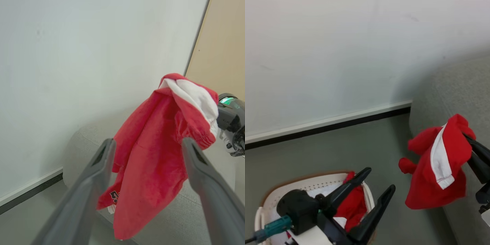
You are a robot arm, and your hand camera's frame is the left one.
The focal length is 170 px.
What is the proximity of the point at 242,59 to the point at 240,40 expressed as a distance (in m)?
0.15

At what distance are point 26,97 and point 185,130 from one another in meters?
0.54

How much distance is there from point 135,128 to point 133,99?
2.963ft

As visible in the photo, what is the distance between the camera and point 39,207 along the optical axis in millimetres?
674

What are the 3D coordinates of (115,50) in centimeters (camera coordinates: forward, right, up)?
(77.9, -2.8, 32.8)

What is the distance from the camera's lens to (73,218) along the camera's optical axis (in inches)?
2.43

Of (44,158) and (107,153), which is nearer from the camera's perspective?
(107,153)

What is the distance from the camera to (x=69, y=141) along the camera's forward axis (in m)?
0.62

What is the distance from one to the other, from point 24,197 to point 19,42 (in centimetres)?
56.0

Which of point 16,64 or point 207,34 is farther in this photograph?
point 207,34

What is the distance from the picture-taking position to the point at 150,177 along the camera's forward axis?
0.567ft

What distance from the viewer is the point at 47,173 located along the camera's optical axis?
0.74 metres

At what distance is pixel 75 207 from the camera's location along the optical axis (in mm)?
65

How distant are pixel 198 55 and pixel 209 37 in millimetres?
172

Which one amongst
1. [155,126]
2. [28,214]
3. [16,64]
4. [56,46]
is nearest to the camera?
[155,126]

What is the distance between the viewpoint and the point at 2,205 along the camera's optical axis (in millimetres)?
613

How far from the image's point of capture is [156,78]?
122.4 cm

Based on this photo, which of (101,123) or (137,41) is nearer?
(101,123)

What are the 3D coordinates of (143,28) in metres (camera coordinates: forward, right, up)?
(0.870, 0.108, 0.489)

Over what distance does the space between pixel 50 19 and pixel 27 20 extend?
2.61 inches

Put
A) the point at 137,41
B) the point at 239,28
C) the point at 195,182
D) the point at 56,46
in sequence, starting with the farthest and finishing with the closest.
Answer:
the point at 239,28, the point at 137,41, the point at 56,46, the point at 195,182

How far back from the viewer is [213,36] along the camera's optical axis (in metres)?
1.39

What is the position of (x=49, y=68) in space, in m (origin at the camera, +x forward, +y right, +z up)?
(0.579, -0.235, 0.174)
